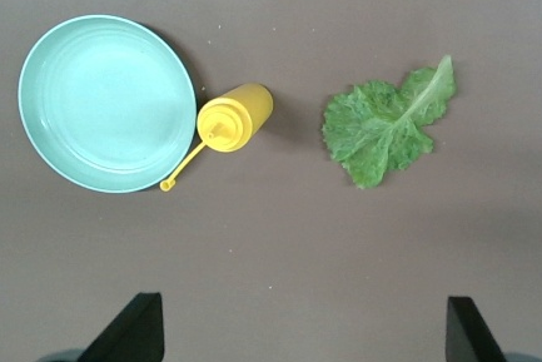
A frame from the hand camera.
Query: Would the yellow squeeze bottle be too far for the gripper if its fingertips can move just 12cm?
Result: yes
Query: Find the yellow squeeze bottle in the image. Is the green lettuce leaf to the right or left of it?
Result: right
Query: Will moving the gripper forward by 85cm undershoot the green lettuce leaf at the fingertips?
Result: no
